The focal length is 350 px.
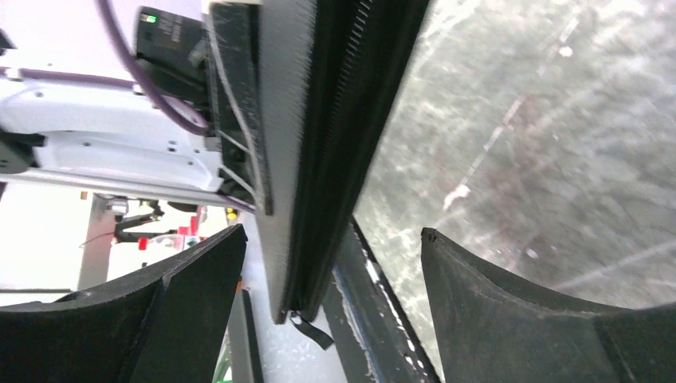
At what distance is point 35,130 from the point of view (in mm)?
325

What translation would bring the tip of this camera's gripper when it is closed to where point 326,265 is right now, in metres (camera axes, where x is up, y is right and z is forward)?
(-0.016, -0.002, 0.010)

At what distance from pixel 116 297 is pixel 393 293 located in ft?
1.026

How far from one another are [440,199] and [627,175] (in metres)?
0.145

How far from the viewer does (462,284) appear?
93 mm

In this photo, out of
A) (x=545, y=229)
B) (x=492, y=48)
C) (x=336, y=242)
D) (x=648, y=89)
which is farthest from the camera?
(x=492, y=48)

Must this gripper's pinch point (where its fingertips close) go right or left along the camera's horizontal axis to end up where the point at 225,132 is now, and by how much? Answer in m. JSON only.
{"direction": "left", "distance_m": 0.071}

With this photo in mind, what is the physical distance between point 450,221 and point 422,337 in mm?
109

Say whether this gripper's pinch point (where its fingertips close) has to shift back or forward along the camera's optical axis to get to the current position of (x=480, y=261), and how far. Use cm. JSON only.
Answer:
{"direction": "back", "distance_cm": 4.8}

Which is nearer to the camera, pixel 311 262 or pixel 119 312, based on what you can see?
pixel 119 312

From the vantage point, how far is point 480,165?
288 millimetres

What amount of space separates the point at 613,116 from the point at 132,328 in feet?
0.849

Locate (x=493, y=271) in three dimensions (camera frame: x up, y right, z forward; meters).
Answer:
(-0.022, 0.040, 0.092)

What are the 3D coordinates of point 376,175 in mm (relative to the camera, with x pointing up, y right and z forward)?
(17, 39, 414)

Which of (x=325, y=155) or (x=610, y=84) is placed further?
(x=610, y=84)

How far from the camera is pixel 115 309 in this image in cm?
6.5

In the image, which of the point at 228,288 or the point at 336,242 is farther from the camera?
the point at 336,242

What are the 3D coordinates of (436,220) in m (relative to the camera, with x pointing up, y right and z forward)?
(-0.028, 0.085, 0.320)

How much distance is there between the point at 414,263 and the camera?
1.104ft

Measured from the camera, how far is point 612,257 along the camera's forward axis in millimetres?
197

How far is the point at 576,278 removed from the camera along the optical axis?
0.211 m

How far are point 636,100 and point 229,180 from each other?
16.27 inches

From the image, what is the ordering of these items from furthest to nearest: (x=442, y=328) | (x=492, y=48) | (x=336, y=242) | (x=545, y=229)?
(x=492, y=48) > (x=545, y=229) > (x=336, y=242) > (x=442, y=328)

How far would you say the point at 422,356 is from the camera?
308 millimetres

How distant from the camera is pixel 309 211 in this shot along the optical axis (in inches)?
5.33

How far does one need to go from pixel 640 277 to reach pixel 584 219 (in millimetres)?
42

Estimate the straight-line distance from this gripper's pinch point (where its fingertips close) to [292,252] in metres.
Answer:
0.020
